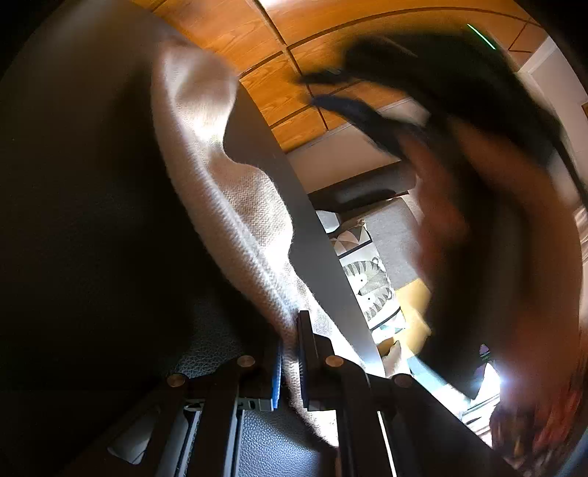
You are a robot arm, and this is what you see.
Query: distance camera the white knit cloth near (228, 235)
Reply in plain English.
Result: Measured from the camera, the white knit cloth near (228, 235) is 4.1 inches away.
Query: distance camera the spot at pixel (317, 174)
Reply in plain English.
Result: Measured from the camera, the spot at pixel (317, 174) is 45.0 inches away.
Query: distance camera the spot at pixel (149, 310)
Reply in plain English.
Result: Measured from the camera, the spot at pixel (149, 310) is 3.4 inches away.
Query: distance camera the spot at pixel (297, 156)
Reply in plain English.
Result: Measured from the camera, the spot at pixel (297, 156) is 46.3 inches away.
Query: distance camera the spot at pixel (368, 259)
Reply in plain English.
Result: Measured from the camera, the spot at pixel (368, 259) is 30.6 inches away.
